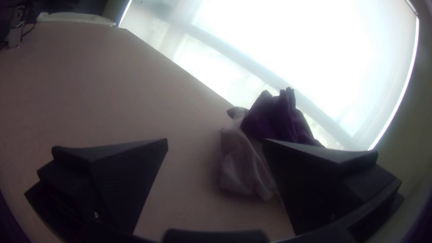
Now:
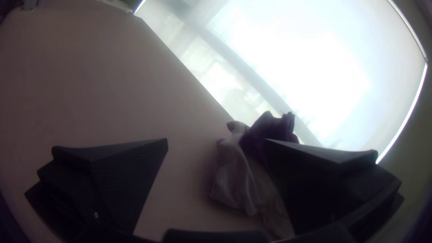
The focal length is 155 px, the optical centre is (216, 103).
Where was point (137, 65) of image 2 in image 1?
[128, 73]
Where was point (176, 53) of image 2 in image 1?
[168, 55]
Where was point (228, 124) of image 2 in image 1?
[228, 111]
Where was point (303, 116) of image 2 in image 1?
[305, 93]
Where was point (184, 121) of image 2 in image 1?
[183, 117]
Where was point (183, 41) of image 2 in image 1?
[172, 42]
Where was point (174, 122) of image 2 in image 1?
[173, 119]
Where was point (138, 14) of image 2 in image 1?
[122, 26]
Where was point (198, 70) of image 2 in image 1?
[192, 67]
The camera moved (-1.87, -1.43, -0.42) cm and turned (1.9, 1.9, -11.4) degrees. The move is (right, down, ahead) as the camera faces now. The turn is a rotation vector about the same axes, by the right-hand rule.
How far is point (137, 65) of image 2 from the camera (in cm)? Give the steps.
In image 1: (128, 73)
Lens distortion: too large to triangulate
Depth ≈ 37.6 cm
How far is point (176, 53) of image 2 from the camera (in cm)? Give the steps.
In image 1: (168, 55)
Lens distortion: small
Without the rotation = (168, 55) rotated by (-1.9, -1.9, 11.4) degrees = (173, 51)
Shift in x = 173 − 176 = -3 px, too small to triangulate
Depth ≈ 86.5 cm
